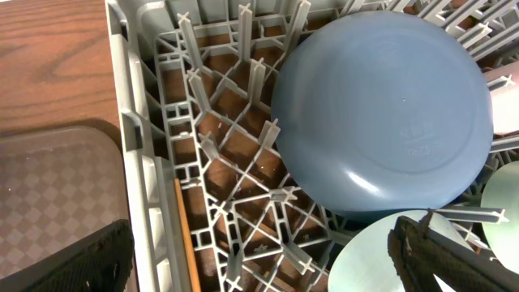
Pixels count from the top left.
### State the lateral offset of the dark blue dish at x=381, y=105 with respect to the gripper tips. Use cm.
Right: 9.5 centimetres.

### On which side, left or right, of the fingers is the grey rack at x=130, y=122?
Left.

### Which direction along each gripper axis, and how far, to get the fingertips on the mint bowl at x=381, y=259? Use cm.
Right: 8.6 centimetres, down: 7.7 centimetres, forward: 6.1 centimetres.

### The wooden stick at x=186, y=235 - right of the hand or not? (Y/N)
N.

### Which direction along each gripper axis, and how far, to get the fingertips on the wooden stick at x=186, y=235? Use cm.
Left: 6.8 centimetres, down: 11.3 centimetres, forward: 12.1 centimetres.

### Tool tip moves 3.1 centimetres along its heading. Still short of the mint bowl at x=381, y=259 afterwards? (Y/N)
Y.

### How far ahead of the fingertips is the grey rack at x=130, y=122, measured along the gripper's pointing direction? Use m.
Around 0.114 metres.

